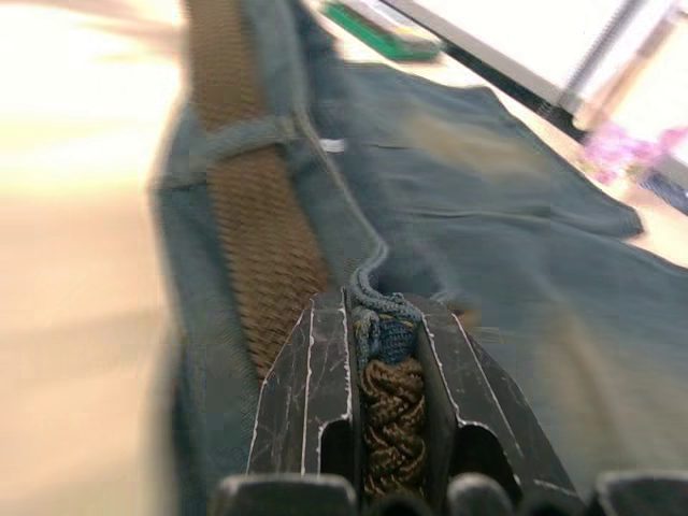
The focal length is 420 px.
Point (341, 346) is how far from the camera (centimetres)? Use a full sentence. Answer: Point (341, 346) has a depth from the camera of 7.0 cm.
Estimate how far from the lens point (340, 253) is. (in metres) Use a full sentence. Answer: From the viewpoint of this photo, point (340, 253) is 0.121 m away.
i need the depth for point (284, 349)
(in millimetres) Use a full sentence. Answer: Measured from the camera, point (284, 349) is 71 mm away.
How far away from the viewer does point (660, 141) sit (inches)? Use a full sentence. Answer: The distance between the lens and point (660, 141) is 15.1 in.
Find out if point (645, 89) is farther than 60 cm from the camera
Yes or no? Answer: No
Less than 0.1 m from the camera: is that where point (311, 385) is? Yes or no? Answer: Yes
